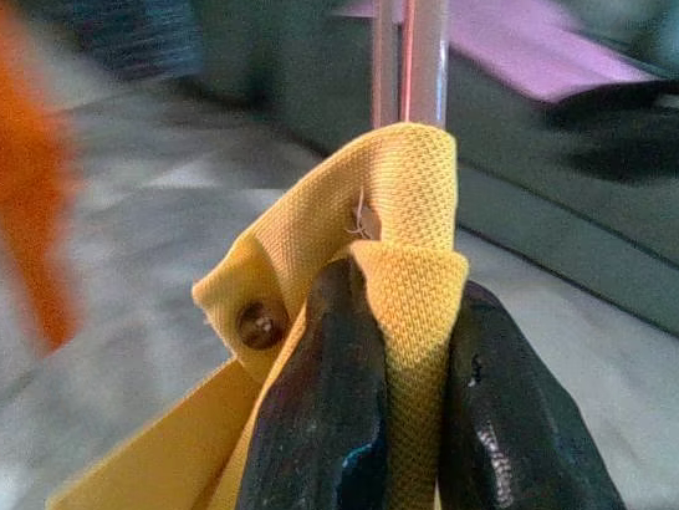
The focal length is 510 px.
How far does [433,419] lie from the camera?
69 mm

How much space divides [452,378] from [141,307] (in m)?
0.930

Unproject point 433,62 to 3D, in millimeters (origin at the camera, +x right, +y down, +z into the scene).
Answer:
(17, -34, 88)

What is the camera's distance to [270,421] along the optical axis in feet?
0.203

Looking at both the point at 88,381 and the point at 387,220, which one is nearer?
the point at 387,220

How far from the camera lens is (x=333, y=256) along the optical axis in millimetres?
99

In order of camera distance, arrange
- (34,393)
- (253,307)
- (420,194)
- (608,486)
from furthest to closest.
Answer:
1. (34,393)
2. (253,307)
3. (420,194)
4. (608,486)

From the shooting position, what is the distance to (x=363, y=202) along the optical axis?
0.089m

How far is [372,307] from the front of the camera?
0.072 metres

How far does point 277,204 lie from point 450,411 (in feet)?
0.187

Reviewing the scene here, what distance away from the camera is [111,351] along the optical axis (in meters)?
0.870

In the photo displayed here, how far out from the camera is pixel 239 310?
113mm

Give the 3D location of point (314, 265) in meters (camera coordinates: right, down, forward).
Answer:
(-0.005, 0.002, 0.102)

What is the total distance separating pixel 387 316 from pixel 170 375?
2.845 feet

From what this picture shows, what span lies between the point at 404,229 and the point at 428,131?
1.6 cm

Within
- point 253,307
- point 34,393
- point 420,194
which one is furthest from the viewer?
point 34,393

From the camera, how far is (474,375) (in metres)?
0.062

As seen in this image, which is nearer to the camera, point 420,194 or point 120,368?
point 420,194

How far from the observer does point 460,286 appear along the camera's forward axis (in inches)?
2.84

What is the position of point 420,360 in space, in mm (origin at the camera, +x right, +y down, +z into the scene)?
(11, 15, 69)

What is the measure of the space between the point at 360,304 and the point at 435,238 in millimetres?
15

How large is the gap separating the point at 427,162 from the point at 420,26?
0.029 metres

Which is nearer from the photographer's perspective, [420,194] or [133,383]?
[420,194]
